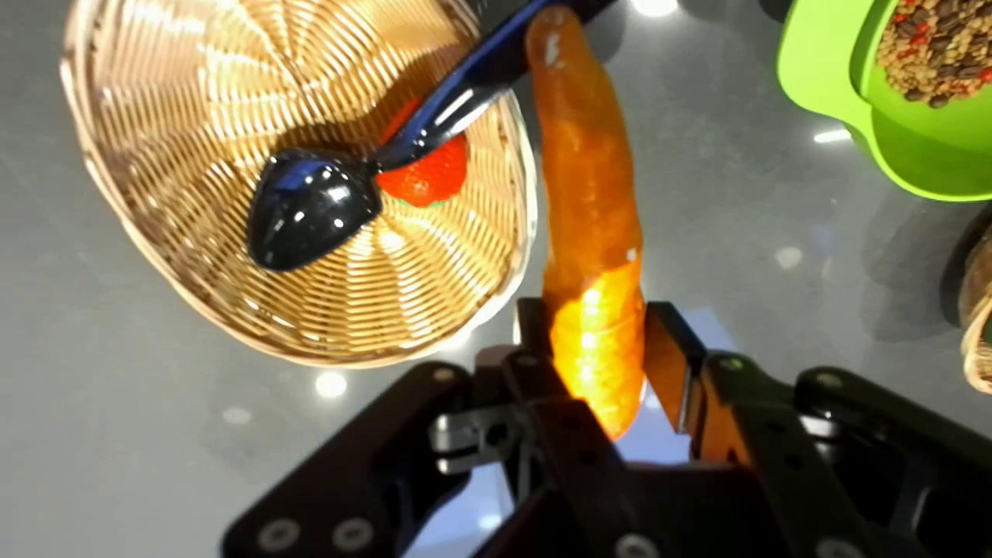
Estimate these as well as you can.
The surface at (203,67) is 0.09 meters above the table.
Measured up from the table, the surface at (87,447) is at 0.00 meters.
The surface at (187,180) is 0.11 meters above the table.
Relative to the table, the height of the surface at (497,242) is 0.10 meters.
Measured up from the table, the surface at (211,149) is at 0.09 meters.
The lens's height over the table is 0.34 meters.
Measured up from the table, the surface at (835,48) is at 0.08 meters.
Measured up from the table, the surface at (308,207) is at 0.11 meters.
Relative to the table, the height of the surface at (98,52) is 0.14 meters.
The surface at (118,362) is 0.00 meters above the table.
